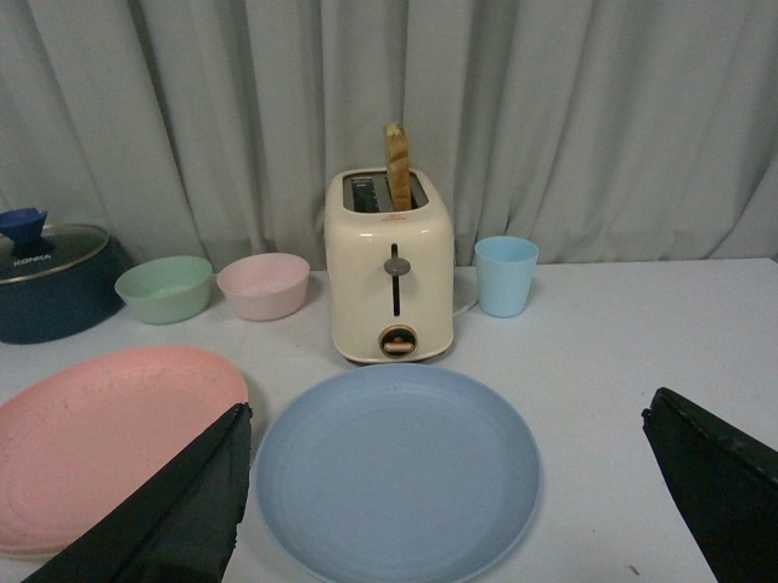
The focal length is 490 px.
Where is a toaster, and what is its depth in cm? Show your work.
Pixel: (390, 258)
Edge pixels: (327, 267), (452, 262)
Apparent size = sqrt((452 - 327)^2 + (267 - 262)^2) = 125 px
Actual size ≈ 12.5 cm
Distance from the camera = focal length * actual size / apparent size = 490 * 12.5 / 125 = 49.0 cm
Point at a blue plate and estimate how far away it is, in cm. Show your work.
Pixel: (398, 473)
Edge pixels: (257, 473), (540, 473)
Apparent size = 540 - 257 = 283 px
Actual size ≈ 22.1 cm
Distance from the camera = focal length * actual size / apparent size = 490 * 22.1 / 283 = 38.3 cm
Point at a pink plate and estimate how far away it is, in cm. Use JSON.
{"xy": [92, 430], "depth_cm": 44.8}
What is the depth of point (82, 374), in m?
0.493
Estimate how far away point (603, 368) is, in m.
0.516
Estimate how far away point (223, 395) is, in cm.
47.3
